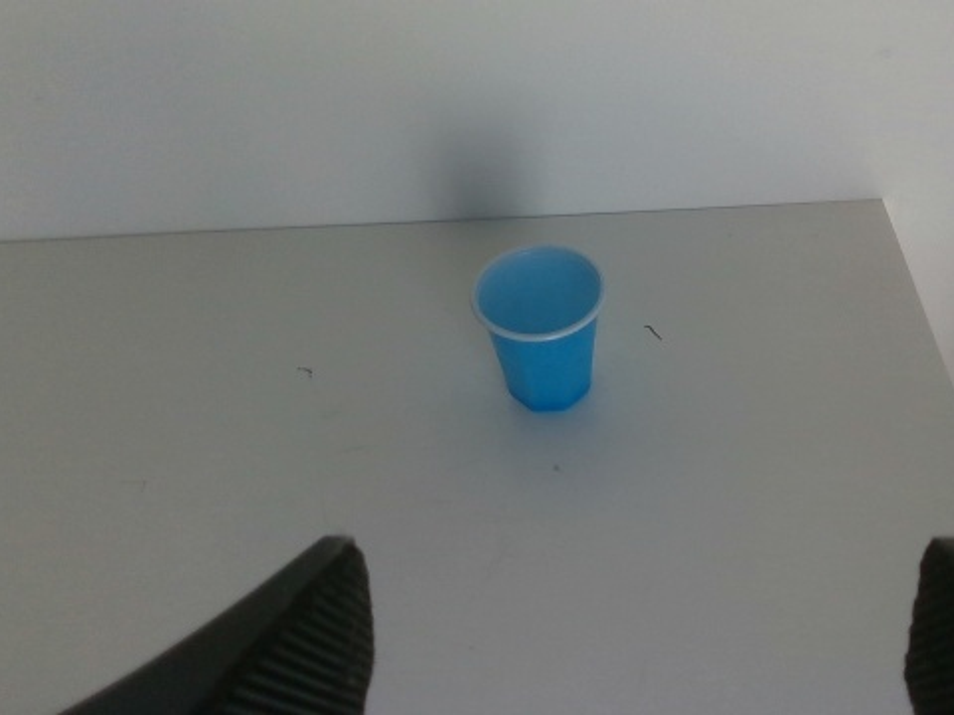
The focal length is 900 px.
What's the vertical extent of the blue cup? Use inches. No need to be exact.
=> As it sits, the blue cup is 3 in tall.
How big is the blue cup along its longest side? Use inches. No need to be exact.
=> The maximum extent of the blue cup is roughly 4 in.
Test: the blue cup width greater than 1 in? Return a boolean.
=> true
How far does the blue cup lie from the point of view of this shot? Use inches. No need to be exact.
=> From the lens, the blue cup is about 20 in away.
